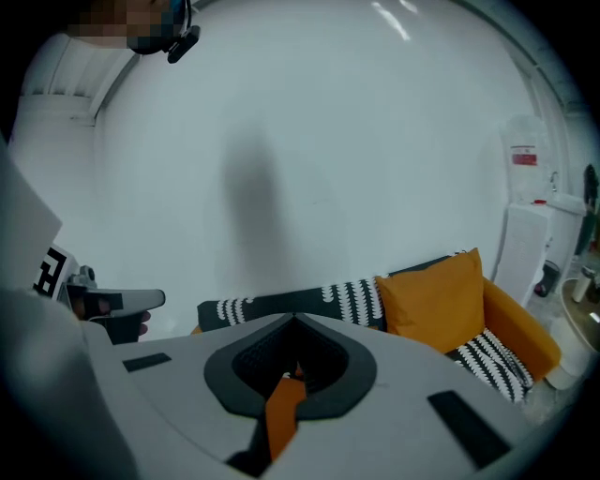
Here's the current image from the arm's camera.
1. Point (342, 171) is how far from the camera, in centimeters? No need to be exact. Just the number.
43
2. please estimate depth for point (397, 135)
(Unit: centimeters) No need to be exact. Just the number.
36
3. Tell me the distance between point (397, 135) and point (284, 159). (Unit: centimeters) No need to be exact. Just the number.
40
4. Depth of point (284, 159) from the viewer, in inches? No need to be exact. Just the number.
17
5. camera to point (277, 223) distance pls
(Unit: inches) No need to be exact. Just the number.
20
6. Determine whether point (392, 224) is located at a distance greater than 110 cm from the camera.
No
